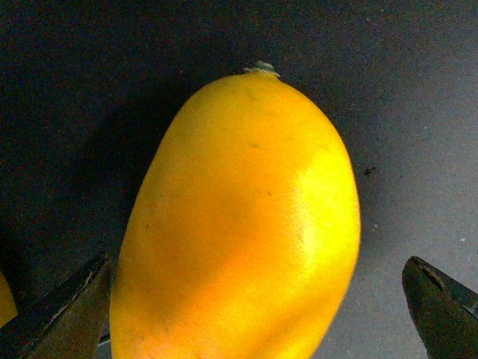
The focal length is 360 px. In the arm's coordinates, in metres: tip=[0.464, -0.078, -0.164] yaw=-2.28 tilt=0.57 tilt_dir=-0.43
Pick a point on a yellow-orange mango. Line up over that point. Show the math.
Yellow-orange mango: pixel (237, 228)
Going straight down, the gripper lands at: (255, 267)
Error right in the image ≈ -0.003 m
Error up in the image ≈ 0.014 m
Image right, in the arm's axes = (cos(yaw), sin(yaw)) = (cos(-2.28), sin(-2.28)) = (-0.651, -0.759)
Image up, in the arm's axes = (-sin(yaw), cos(yaw)) = (0.759, -0.651)
Move = error right × image right + error up × image up = -0.003 × (-0.651, -0.759) + 0.014 × (0.759, -0.651) = (0.013, -0.007) m
Target = tip + move = (0.464, -0.078) + (0.013, -0.007) = (0.477, -0.085) m
Distance to move = √(0.013² + (-0.007)²) = 0.015 m
Lined up before moving (within 0.02 m)? 0.015 < 0.02, so yes
